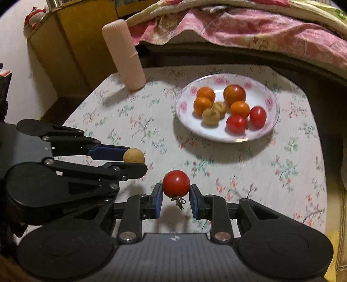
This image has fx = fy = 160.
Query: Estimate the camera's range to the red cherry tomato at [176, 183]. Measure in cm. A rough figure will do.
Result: 14 cm
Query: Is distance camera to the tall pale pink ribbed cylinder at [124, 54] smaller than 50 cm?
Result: yes
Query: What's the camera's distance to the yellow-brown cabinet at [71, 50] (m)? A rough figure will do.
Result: 0.50 m
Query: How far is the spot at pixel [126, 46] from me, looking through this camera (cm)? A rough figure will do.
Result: 29 cm
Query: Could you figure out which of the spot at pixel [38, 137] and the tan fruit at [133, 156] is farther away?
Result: the tan fruit at [133, 156]
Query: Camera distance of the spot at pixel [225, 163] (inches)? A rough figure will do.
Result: 9 in
